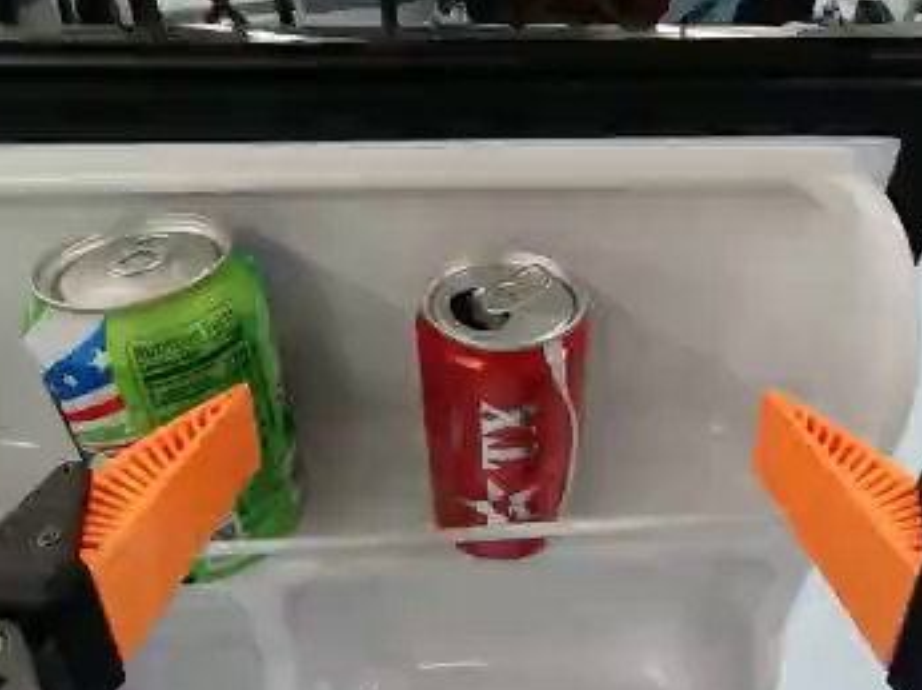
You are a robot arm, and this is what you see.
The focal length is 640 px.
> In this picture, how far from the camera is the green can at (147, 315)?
It's 0.169 meters away.
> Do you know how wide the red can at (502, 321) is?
The red can at (502, 321): about 0.050 meters.
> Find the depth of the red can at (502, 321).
Estimated at 0.198 meters.
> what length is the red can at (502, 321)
Roughly 0.090 meters at its longest.
